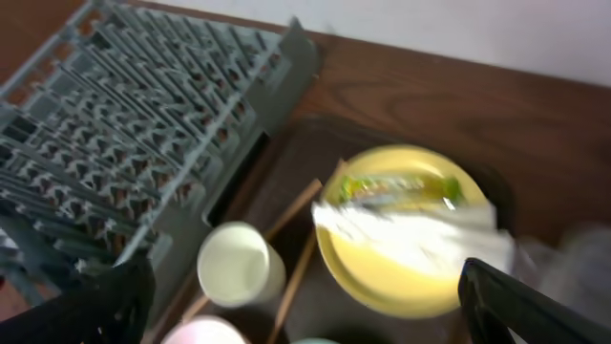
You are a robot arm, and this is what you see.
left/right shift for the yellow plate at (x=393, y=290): right by 0.095 m
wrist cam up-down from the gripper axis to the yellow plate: down by 0.178 m
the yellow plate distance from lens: 0.325 m
